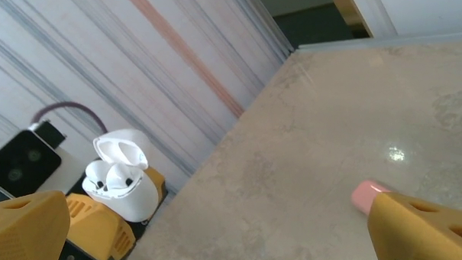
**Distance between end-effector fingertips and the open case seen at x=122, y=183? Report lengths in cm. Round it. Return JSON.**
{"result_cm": 8}

